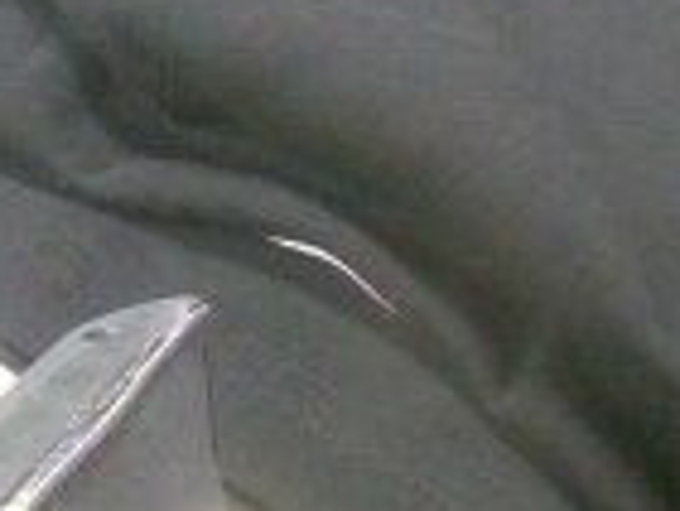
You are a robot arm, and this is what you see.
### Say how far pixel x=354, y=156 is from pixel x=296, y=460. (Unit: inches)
1.9 inches

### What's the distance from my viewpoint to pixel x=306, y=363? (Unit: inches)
5.9 inches

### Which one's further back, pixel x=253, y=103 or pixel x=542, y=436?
Pixel x=253, y=103

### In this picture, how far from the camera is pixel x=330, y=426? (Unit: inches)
5.5 inches

